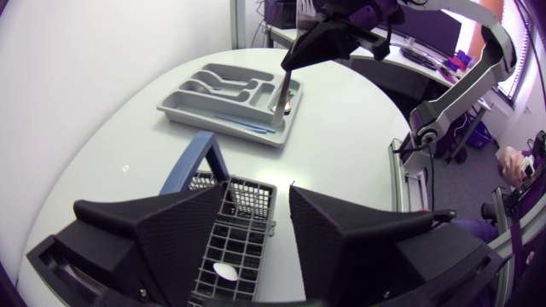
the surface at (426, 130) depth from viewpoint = 29 cm.
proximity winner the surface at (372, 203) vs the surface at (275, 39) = The surface at (372, 203).
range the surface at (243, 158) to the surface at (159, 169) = 20 cm.
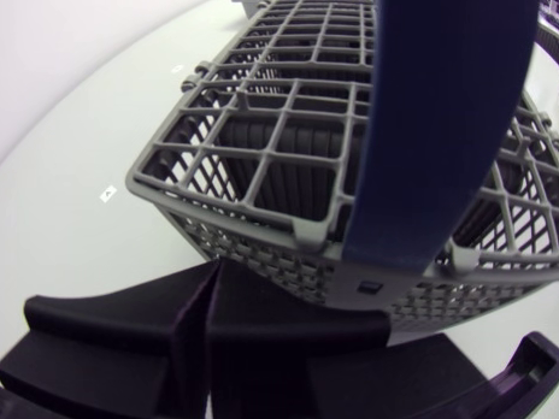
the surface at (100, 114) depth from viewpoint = 32 cm.
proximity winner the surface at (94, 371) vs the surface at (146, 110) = The surface at (94, 371).
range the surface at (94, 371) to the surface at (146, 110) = 34 cm.
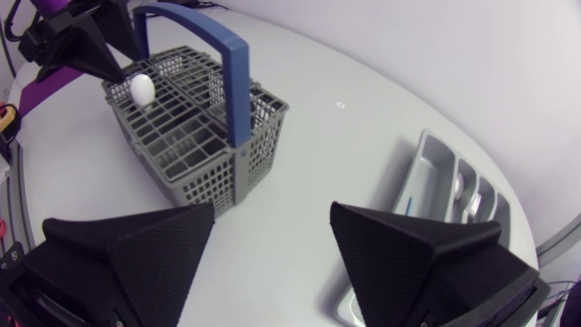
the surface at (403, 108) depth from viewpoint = 51 cm.
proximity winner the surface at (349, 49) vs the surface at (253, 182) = The surface at (253, 182).
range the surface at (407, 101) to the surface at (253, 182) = 48 cm.
